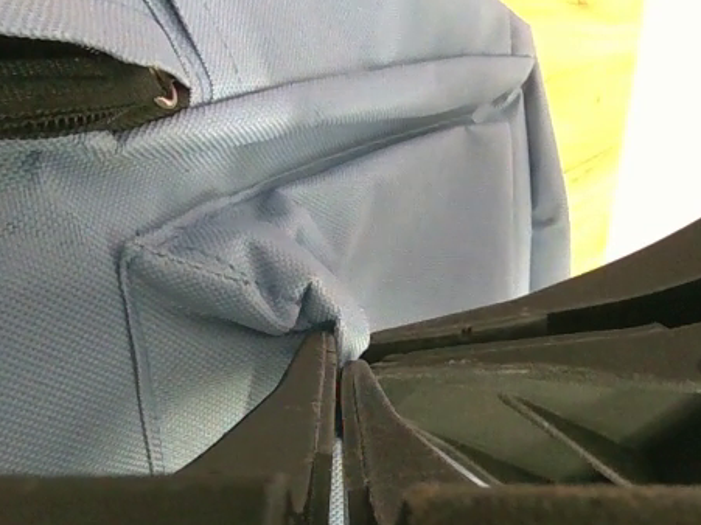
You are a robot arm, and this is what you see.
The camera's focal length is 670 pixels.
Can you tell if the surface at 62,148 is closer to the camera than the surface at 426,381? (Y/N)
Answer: Y
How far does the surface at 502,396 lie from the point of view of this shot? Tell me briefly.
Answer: The surface at 502,396 sits about 15.1 centimeters away.
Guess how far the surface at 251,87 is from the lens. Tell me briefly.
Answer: Its depth is about 15.5 centimeters.
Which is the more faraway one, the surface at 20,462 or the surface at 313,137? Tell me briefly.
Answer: The surface at 313,137 sits farther back.
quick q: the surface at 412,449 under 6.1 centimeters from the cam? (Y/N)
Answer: N
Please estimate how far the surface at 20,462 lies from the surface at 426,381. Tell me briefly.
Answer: 8.3 centimeters or so.
